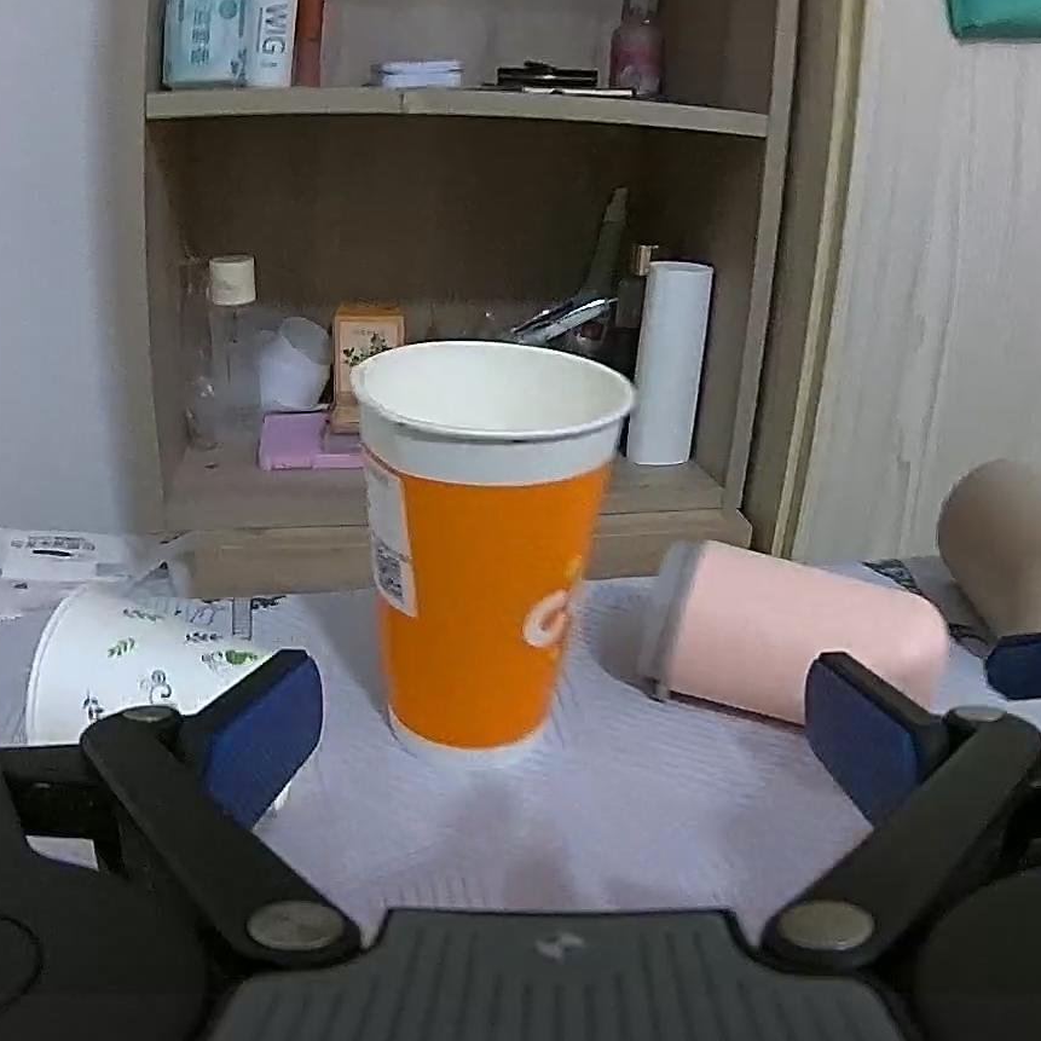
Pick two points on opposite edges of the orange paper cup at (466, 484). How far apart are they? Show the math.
Physical span ~ 14.2 cm
Edges: (397, 735), (505, 344)
Span in pixels = sqrt((505 - 397)**2 + (735 - 344)**2) = 406 px
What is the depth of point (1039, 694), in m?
0.204
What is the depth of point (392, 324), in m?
0.818
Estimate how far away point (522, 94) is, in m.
0.599
